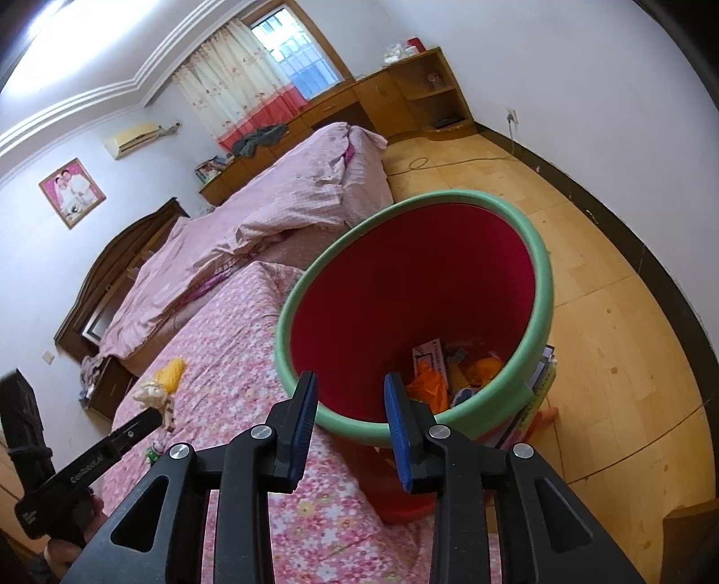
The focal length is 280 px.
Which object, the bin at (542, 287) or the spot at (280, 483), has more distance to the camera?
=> bin at (542, 287)
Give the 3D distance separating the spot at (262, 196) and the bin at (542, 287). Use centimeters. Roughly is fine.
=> 135
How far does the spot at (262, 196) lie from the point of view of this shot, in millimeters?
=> 1243
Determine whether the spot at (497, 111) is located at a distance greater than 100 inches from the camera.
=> No
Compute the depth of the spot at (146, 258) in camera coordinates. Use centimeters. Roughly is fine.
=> 205
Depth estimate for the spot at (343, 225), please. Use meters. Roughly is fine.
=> 0.73
